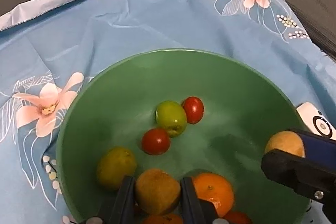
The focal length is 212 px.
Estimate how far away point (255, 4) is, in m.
0.43
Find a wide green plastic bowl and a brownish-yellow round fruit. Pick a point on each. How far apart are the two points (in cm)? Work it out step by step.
Wide green plastic bowl: pixel (125, 77), depth ≈ 20.2 cm
Brownish-yellow round fruit: pixel (157, 195), depth ≈ 10.3 cm
Offset across the image ≈ 9.1 cm
Depth offset = 20.2 - 10.3 = 9.9 cm
Total distance = √(offset across the image² + depth offset²) = √(9.1² + 9.9²) = 13.4 cm
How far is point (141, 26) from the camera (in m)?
0.38
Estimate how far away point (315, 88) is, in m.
0.30
